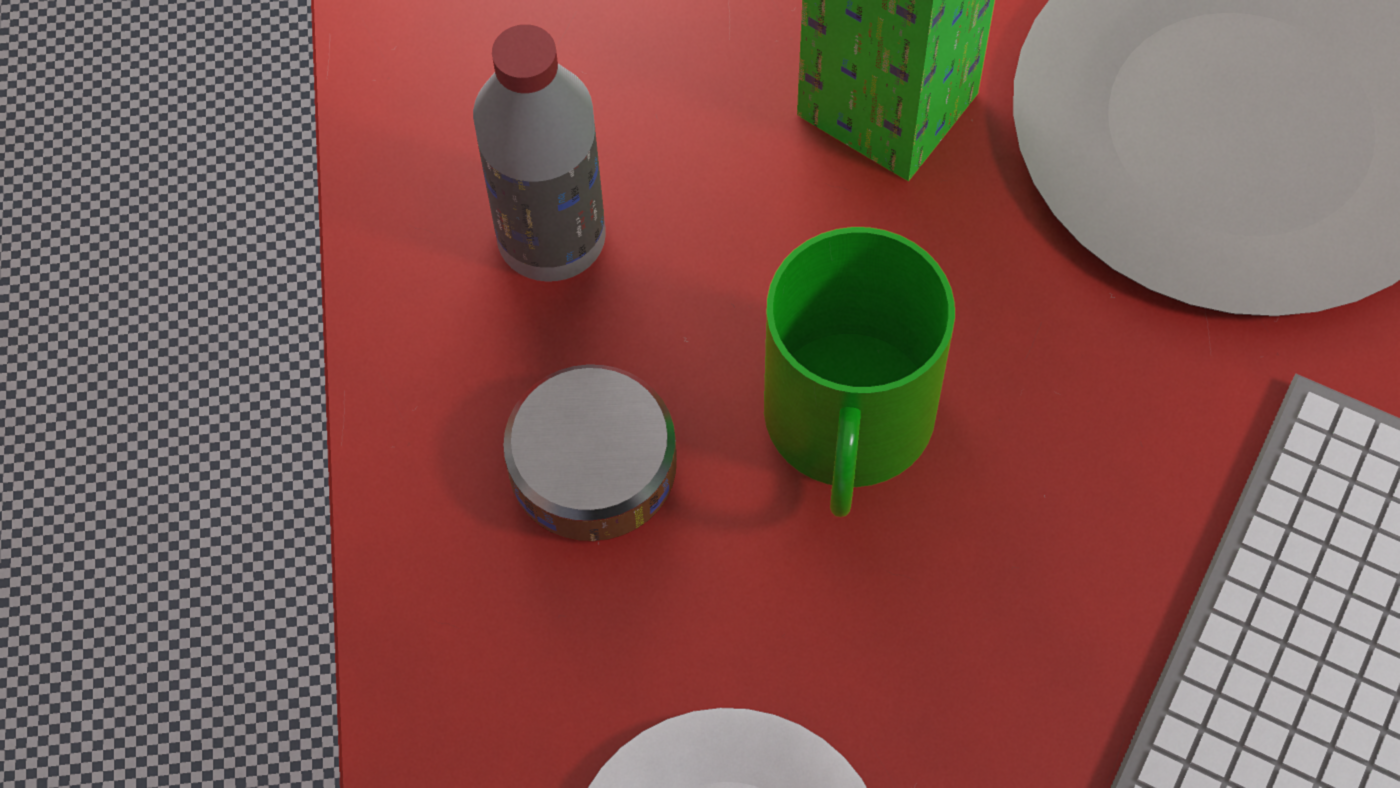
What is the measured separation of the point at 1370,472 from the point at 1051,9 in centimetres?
31.4

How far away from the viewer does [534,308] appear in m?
1.147

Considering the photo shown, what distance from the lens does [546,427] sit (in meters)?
1.078

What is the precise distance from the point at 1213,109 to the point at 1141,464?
21.8 centimetres

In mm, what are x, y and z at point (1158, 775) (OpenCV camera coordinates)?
(213, 178, 1016)

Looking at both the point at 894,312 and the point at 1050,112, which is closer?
the point at 894,312

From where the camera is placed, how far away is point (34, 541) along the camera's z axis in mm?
2029

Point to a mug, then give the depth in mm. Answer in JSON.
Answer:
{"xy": [855, 338], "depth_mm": 1132}

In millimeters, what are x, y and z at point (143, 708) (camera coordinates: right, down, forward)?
(-499, 282, 1956)

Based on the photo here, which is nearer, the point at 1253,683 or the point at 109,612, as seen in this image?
the point at 1253,683

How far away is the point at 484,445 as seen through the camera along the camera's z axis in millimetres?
1113

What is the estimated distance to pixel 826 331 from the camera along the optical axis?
112.8 cm

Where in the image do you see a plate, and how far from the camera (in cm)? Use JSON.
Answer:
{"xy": [1221, 144], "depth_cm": 118.1}

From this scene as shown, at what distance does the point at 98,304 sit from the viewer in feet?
7.014

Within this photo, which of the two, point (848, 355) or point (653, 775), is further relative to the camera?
point (848, 355)

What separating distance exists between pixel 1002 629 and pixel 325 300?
392 mm

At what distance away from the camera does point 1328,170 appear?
117.3cm

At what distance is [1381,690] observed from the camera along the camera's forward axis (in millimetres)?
1035

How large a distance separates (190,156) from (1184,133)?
1293mm
